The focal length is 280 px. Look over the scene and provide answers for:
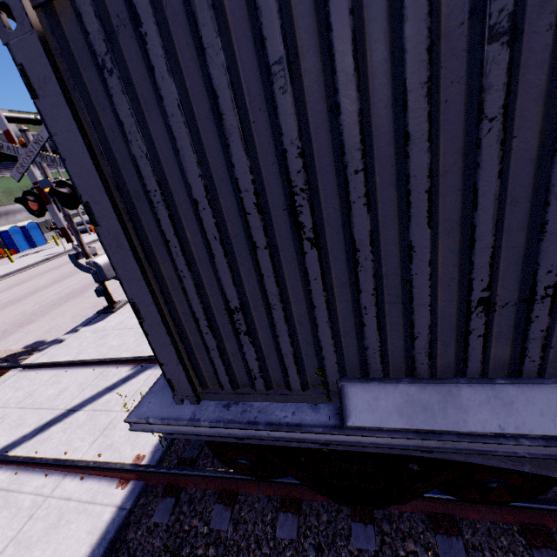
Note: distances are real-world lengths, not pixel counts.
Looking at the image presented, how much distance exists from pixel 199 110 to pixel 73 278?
56.0ft

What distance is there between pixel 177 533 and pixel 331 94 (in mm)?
4019

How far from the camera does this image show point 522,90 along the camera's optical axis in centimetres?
112

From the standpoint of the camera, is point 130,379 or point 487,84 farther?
point 130,379

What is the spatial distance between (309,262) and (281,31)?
3.46 feet

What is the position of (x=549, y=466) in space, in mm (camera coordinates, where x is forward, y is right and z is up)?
(1749, 1703, -1178)

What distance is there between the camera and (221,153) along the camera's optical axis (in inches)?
58.2

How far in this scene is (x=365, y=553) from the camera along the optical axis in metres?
2.38

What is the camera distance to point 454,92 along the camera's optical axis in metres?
1.17

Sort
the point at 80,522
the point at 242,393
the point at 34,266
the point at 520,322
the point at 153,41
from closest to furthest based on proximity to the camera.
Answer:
the point at 153,41
the point at 520,322
the point at 242,393
the point at 80,522
the point at 34,266

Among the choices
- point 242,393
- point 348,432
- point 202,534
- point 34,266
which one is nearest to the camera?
point 348,432

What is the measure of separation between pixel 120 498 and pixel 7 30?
4.25m

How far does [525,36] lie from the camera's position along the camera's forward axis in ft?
3.45

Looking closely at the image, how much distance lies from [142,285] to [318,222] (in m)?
1.25

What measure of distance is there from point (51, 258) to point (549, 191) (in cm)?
2873

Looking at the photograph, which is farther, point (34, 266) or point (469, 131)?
point (34, 266)

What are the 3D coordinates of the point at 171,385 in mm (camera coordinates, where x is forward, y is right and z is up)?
(2283, -874, -881)

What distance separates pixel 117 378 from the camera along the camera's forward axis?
5.41m

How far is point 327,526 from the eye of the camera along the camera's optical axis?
2604 millimetres

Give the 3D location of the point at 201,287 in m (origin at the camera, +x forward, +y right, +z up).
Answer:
(1.86, -0.52, -0.06)

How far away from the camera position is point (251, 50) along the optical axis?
126cm

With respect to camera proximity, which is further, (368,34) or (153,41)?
(153,41)

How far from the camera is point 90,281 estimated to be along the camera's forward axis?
1361 centimetres
